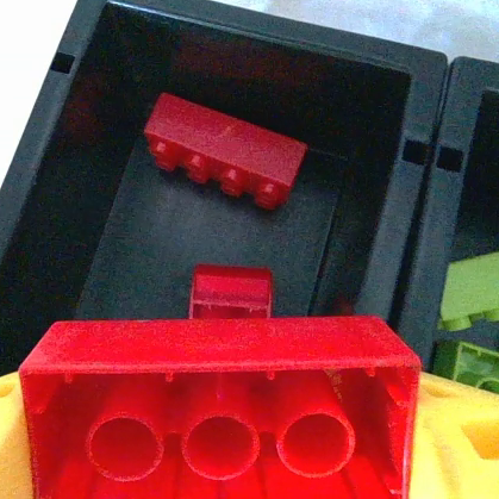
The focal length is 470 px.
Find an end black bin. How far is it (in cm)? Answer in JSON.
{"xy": [93, 234], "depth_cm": 20.3}
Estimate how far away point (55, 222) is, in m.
0.164
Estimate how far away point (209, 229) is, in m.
0.214
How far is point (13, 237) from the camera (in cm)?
14.0
